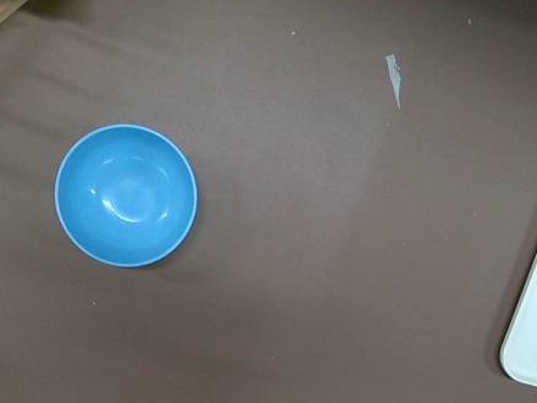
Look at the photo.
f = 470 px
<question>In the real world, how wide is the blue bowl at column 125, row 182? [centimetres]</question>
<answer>About 13.6 cm.</answer>
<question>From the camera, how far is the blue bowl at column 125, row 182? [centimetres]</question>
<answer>Roughly 48.1 cm from the viewpoint.</answer>
